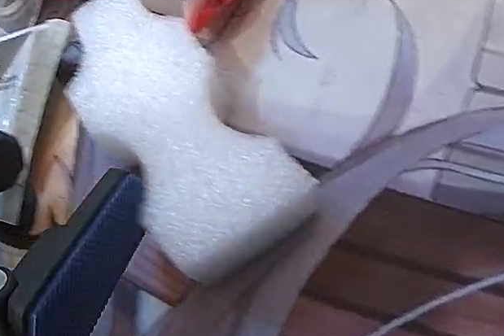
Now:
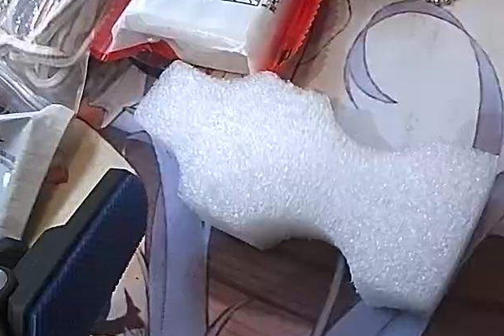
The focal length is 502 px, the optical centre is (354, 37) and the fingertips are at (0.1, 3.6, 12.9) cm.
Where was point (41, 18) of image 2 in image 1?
out of view
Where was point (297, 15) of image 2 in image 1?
out of view
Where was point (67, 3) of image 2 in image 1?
out of view
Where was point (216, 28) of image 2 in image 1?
out of view
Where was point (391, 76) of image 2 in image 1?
[316, 34]
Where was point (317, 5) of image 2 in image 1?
out of view
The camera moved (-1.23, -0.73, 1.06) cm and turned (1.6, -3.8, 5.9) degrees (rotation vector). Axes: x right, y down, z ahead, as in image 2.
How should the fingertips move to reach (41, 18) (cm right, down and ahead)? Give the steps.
Same point in image 1: out of view, so can't triangulate
Depth ≈ 14.6 cm
Right of the camera ≈ -10.7 cm
Down from the camera ≈ -0.7 cm
Offset = (right, down, depth) − fingertips = (-10.7, -0.7, 14.6) − (0.1, 3.6, 12.9) = (-10.8, -4.3, 1.7) cm
Between the fingers? no
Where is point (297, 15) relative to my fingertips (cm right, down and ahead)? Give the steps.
Same point in image 1: out of view, so can't triangulate
Depth ≈ 15.3 cm
Right of the camera = (x − centre x) × depth ÷ focal length = (297 − 354) × 15.3 ÷ 502 = -1.7 cm
Down from the camera = (y − centre y) × depth ÷ focal length = (15 − 37) × 15.3 ÷ 502 = -0.7 cm
Offset = (right, down, depth) − fingertips = (-1.7, -0.7, 15.3) − (0.1, 3.6, 12.9) = (-1.8, -4.3, 2.4) cm
Between the fingers? no
